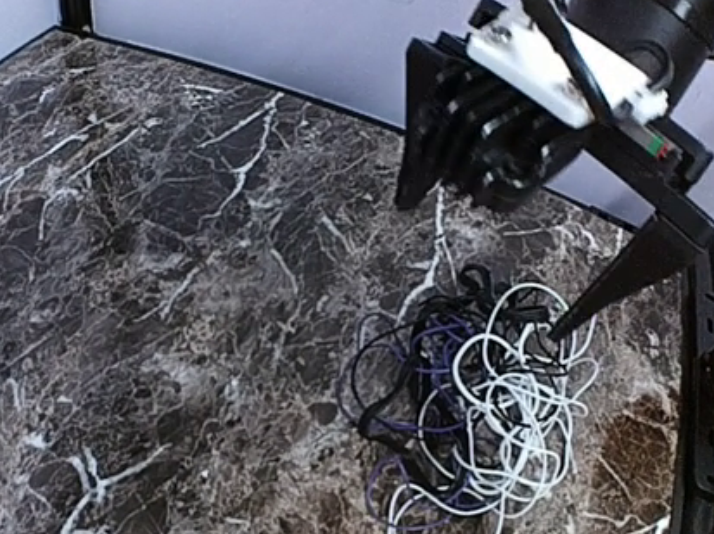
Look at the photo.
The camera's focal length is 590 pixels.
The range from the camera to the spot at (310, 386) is 35 centimetres.
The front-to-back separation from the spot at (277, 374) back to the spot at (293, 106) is 19 centimetres.
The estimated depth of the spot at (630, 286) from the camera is 20 centimetres.
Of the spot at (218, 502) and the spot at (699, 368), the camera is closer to the spot at (218, 502).
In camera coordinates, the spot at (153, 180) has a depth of 44 centimetres.
